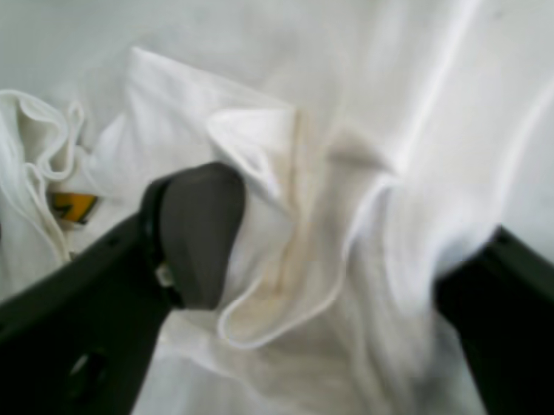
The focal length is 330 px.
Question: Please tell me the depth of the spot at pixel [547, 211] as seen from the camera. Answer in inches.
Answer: 3.4in

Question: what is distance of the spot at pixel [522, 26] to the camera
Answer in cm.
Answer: 9.1cm

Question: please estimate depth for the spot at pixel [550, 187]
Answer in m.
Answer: 0.086m

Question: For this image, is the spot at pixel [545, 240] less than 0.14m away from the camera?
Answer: Yes

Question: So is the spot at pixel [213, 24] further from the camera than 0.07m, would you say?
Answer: Yes

